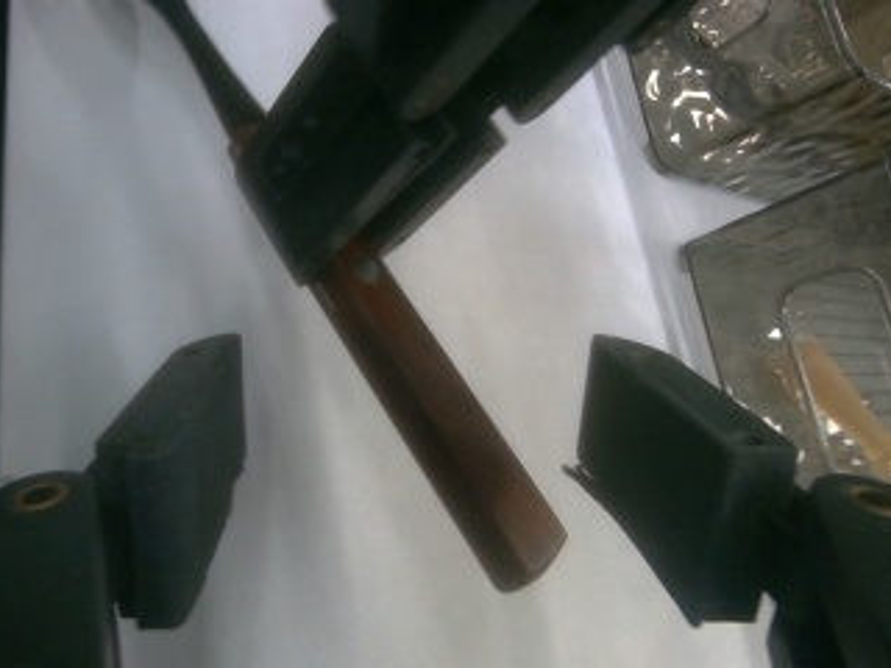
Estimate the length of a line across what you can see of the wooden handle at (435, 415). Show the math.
Real size ≈ 1.5 cm
Edges: (404, 435), (472, 392)
Size in pixels = sqrt((472 - 404)^2 + (435 - 392)^2) = 80 px
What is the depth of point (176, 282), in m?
0.139
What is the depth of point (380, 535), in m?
0.148
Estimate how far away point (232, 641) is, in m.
0.124
